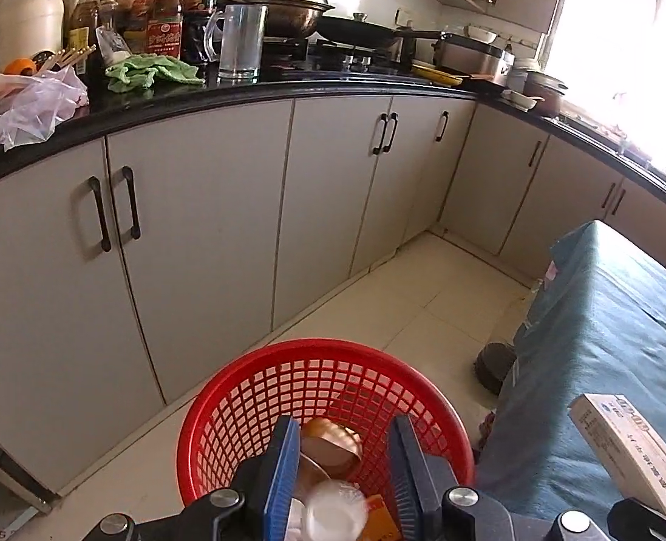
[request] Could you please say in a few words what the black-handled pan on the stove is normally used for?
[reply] Frying or cooking food
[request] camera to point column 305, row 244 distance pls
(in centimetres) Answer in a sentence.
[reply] The depth is 101.7 cm.
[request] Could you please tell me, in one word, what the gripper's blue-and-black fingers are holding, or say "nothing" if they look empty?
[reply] Nothing
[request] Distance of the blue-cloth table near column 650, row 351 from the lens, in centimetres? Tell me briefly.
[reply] 27.6 cm.
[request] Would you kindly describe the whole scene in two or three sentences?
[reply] This is a kitchen with pale cabinets beneath a dark countertop that holds cookware, bottles and other items. A red plastic basket with several objects inside sits in front of the gripper. To the right is a surface covered with a blue cloth, and bright light comes in from the upper right.
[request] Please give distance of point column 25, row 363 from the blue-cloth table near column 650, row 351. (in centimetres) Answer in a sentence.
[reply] It's about 86.4 cm.
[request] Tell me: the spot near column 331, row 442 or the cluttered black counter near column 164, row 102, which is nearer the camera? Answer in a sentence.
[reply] The spot near column 331, row 442 is in front.
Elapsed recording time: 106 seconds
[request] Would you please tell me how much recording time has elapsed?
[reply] 106 seconds
